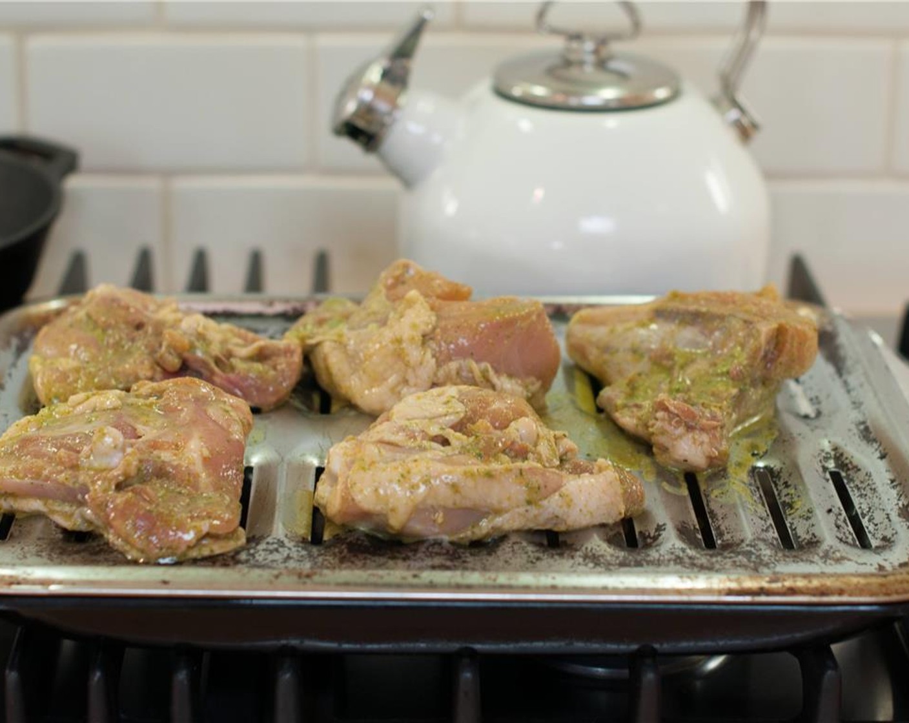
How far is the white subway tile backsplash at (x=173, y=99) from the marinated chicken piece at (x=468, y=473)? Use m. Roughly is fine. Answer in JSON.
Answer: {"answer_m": 0.42}
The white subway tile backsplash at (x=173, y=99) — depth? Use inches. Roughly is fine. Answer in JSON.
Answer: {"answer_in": 42}
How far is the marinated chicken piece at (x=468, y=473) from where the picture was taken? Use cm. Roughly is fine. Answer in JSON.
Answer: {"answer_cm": 74}
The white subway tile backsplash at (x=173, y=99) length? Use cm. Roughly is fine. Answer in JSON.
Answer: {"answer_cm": 15}
